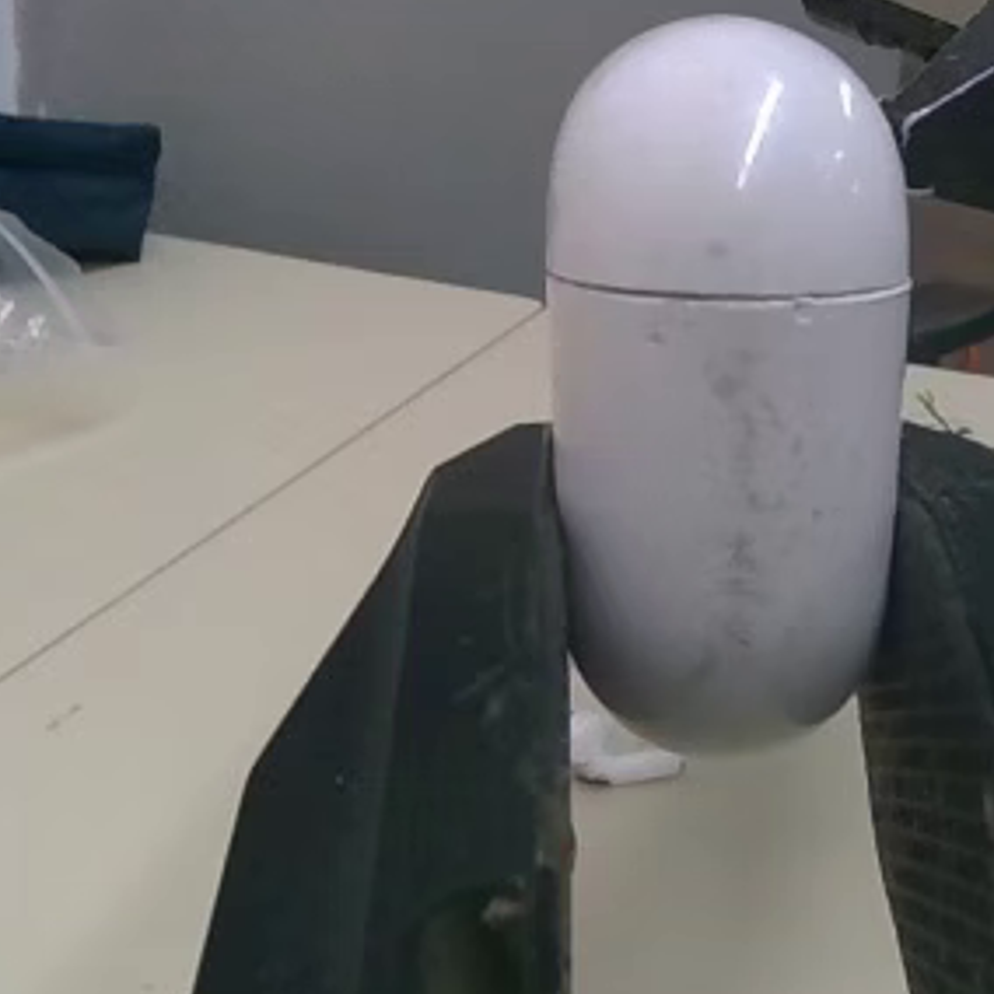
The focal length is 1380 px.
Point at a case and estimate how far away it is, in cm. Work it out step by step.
Location: (719, 386)
Endpoints: (729, 15), (729, 747)
Size in pixels = 747 − 15 = 732 px
True size ≈ 4.3 cm
Depth = focal length × true size ÷ size in pixels = 1380 × 4.3 ÷ 732 = 8.1 cm
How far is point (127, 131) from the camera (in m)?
0.696
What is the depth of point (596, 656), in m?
0.082
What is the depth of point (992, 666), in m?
0.066
